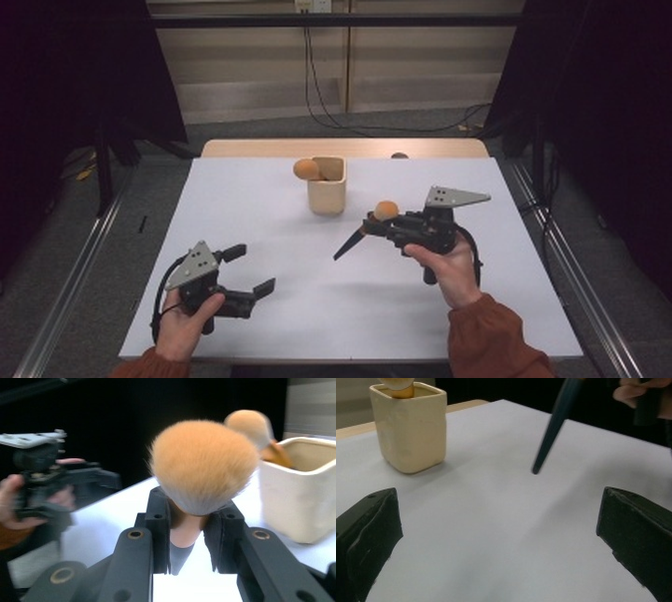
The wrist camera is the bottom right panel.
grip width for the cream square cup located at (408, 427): 3.7 in.
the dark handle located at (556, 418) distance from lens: 8.1 in.
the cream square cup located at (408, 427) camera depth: 10.6 in.
